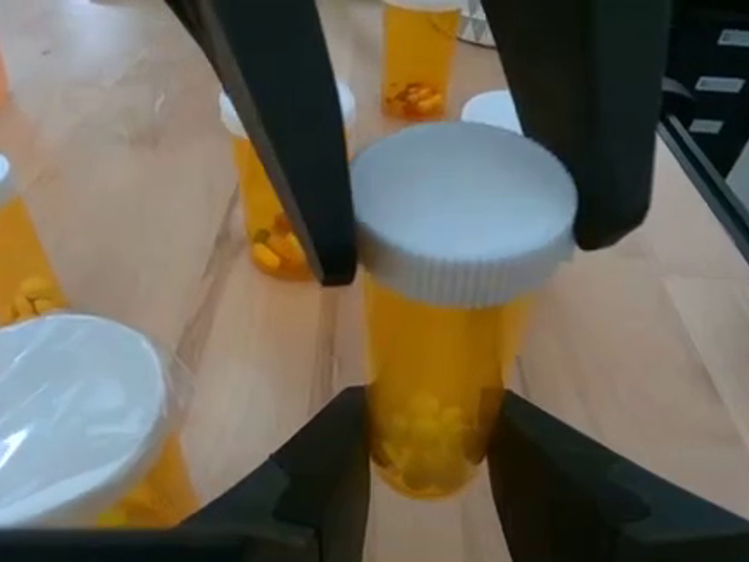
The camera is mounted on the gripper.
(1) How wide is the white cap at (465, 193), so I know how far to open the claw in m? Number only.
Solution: 0.022
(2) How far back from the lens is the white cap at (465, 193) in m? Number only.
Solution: 0.058
